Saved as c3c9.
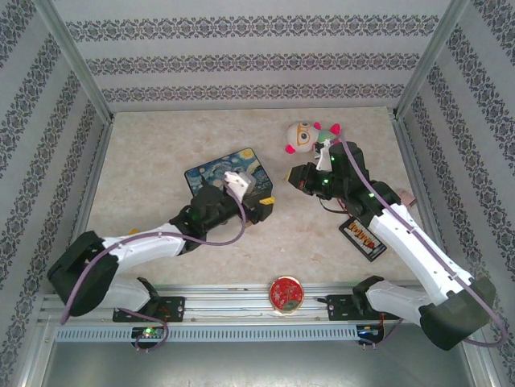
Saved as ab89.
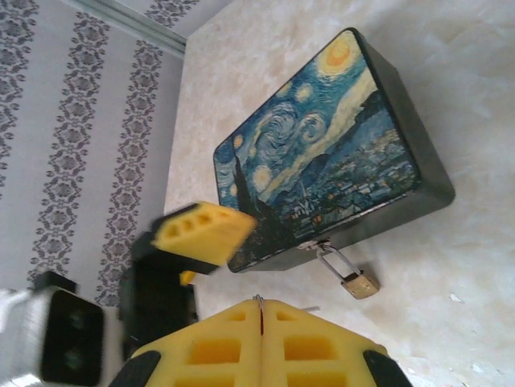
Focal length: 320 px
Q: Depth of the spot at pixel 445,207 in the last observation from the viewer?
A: 11.5 inches.
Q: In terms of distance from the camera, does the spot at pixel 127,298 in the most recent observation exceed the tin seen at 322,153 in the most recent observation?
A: Nope.
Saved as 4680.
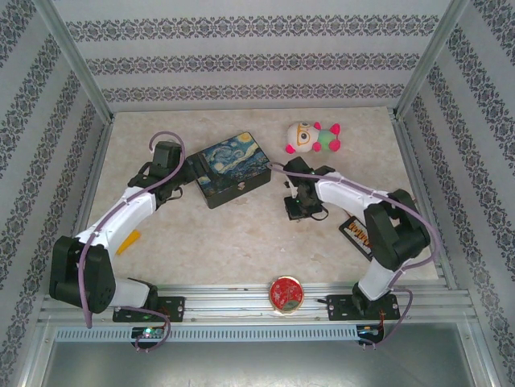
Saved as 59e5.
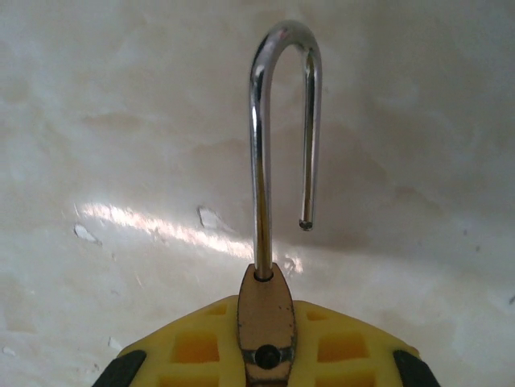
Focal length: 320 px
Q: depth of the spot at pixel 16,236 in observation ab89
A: 24.2 inches.
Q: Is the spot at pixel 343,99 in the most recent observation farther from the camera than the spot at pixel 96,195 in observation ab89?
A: Nope.
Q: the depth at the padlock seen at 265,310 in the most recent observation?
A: 3.1 inches.
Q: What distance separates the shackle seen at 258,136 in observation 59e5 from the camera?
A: 3.3 inches.
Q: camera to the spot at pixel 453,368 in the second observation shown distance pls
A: 10.5 inches.
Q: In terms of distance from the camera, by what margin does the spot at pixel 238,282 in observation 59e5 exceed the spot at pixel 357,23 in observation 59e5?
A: 1.3 inches.
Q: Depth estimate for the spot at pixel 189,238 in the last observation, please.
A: 4.7 inches.
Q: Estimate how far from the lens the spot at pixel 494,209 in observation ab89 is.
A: 10.3 inches.
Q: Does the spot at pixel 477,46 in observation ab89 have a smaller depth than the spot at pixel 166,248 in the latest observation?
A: Nope.
